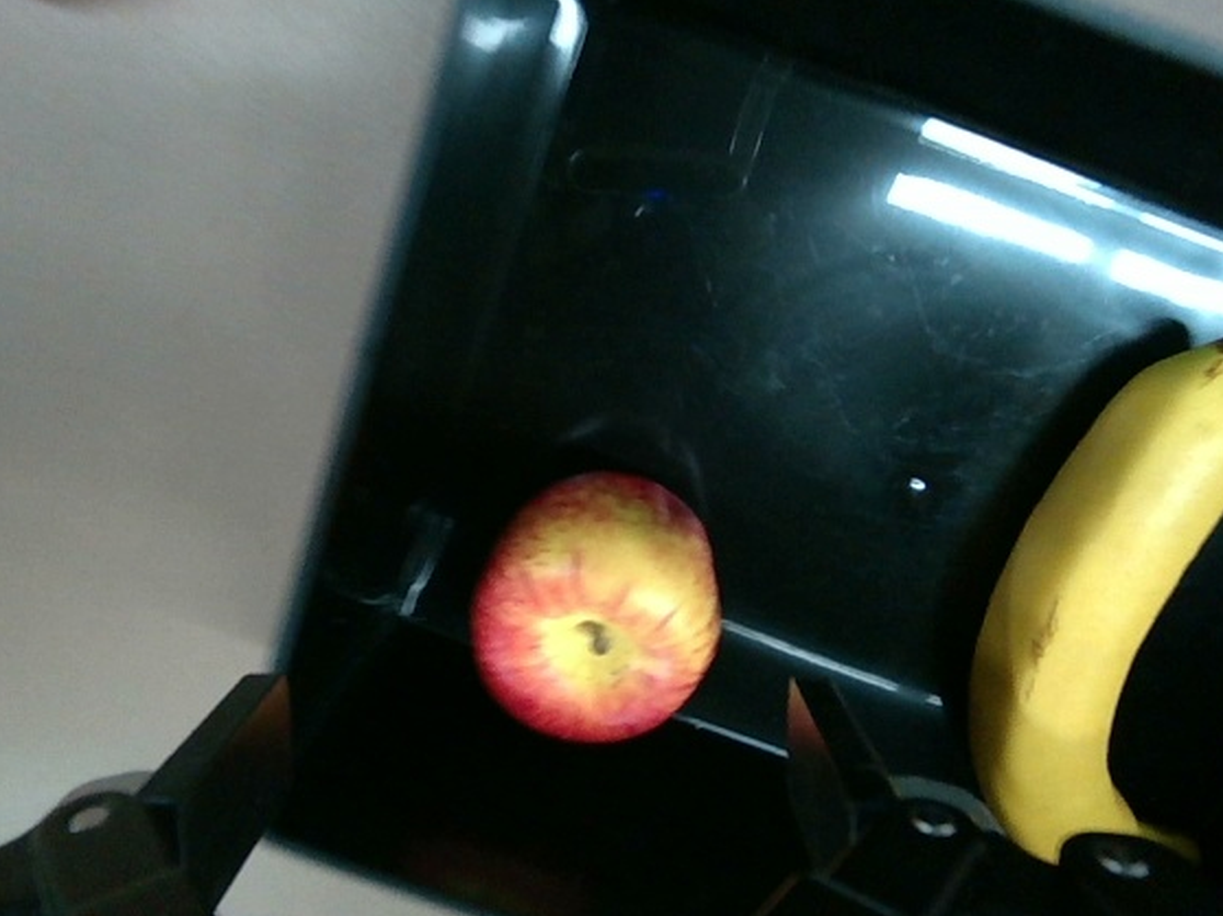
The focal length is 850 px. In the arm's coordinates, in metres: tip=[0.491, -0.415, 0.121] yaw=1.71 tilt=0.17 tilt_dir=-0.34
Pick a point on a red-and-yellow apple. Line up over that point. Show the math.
Red-and-yellow apple: pixel (597, 608)
Spot straight below the gripper: (571, 583)
Gap right in the image ~ 0.007 m
Gap up in the image ~ -0.006 m
Image right, in the arm's axes = (cos(yaw), sin(yaw)) = (cos(1.71), sin(1.71)) = (-0.139, 0.990)
Image up, in the arm's axes = (-sin(yaw), cos(yaw)) = (-0.990, -0.139)
Move = gap right * image right + gap up * image up = 0.007 * (-0.139, 0.990) + (-0.006) * (-0.990, -0.139) = (0.005, 0.008) m
Target = tip + move = (0.491, -0.415) + (0.005, 0.008) = (0.496, -0.407) m
Distance to move = sqrt(0.005**2 + 0.008**2) = 0.009 m
Lined up already (within 0.02 m)? 0.009 < 0.02, so yes
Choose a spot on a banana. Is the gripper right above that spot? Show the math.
Banana: pixel (1099, 612)
Spot straight below the gripper: (571, 583)
Gap right in the image ~ 0.148 m
Gap up in the image ~ -0.017 m
Image right, in the arm's axes = (cos(yaw), sin(yaw)) = (cos(1.71), sin(1.71)) = (-0.139, 0.990)
Image up, in the arm's axes = (-sin(yaw), cos(yaw)) = (-0.990, -0.139)
Move = gap right * image right + gap up * image up = 0.148 * (-0.139, 0.990) + (-0.017) * (-0.990, -0.139) = (-0.004, 0.149) m
Target = tip + move = (0.491, -0.415) + (-0.004, 0.149) = (0.487, -0.266) m
Distance to move = sqrt((-0.004)**2 + 0.149**2) = 0.149 m
Lined up (within 0.02 m)? 0.149 >= 0.02, so no
